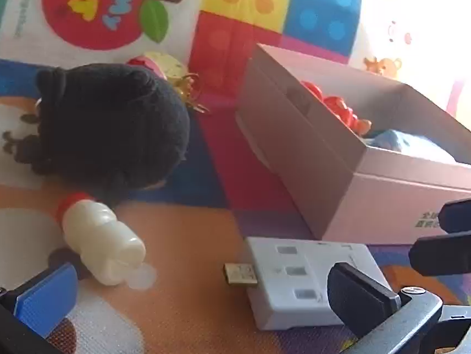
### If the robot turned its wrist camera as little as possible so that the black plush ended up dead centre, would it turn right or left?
left

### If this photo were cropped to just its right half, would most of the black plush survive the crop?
no

